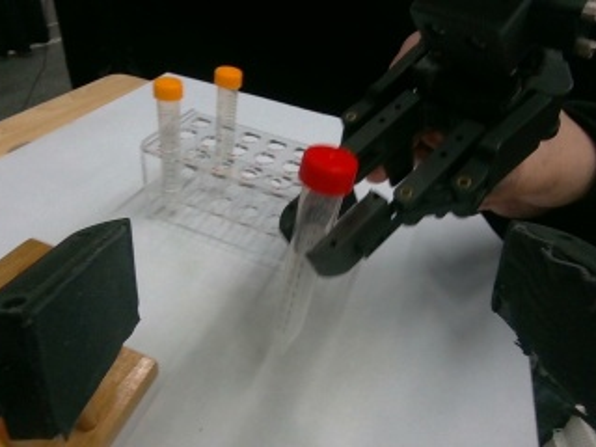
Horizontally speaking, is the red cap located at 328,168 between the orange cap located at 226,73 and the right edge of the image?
yes
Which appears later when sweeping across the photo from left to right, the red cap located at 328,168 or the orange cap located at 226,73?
the red cap
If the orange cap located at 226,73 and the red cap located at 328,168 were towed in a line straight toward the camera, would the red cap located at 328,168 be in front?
yes
